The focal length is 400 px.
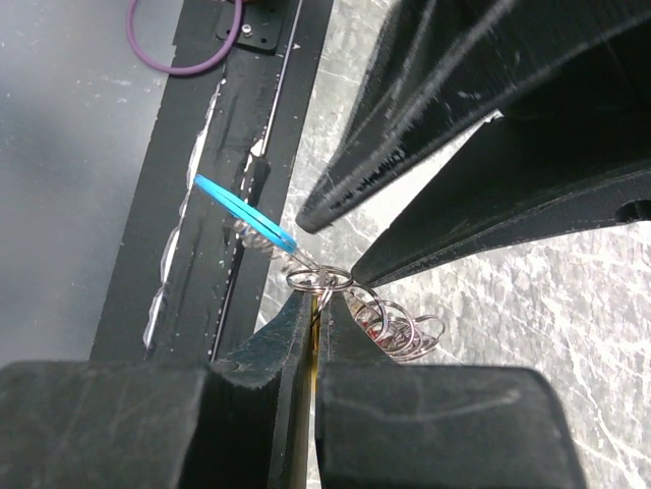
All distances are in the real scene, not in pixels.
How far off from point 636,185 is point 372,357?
71 millimetres

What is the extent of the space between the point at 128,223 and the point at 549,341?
470 millimetres

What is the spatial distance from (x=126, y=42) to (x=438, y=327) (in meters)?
0.468

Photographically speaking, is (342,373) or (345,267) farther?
(345,267)

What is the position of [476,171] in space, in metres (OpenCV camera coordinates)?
(0.044, -0.022, 0.122)

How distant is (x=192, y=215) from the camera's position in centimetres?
42.1

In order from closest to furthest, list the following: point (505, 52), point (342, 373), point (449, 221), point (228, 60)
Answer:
point (342, 373) → point (505, 52) → point (449, 221) → point (228, 60)

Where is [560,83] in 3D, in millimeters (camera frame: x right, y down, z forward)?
(63, -44, 109)

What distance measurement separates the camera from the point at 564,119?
0.109 meters

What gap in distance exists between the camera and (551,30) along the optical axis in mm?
70

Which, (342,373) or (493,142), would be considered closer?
(342,373)

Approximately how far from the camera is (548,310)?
17.42 inches

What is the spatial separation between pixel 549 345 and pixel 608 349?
0.070 meters

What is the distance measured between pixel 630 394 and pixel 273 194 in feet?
1.480

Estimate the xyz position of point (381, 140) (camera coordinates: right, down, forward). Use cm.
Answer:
(1.2, -2.6, 10.2)

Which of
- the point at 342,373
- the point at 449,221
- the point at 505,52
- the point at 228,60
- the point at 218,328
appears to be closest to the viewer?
the point at 342,373

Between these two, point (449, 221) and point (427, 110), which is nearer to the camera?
point (427, 110)

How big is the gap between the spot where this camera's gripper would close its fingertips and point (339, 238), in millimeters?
286

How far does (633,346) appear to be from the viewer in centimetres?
44.5

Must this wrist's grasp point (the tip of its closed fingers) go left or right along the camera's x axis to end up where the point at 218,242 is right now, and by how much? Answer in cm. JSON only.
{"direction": "left", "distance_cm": 11.6}

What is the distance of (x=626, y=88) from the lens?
97mm

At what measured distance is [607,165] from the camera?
0.289 feet

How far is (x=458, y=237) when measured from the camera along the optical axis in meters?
0.111

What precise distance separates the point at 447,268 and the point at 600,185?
35.7 centimetres

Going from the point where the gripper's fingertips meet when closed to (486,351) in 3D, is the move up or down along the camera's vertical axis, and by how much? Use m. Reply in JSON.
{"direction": "down", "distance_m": 0.099}

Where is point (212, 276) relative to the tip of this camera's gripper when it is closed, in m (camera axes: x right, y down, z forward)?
(-0.120, 0.017, 0.266)

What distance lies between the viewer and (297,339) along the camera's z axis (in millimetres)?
92
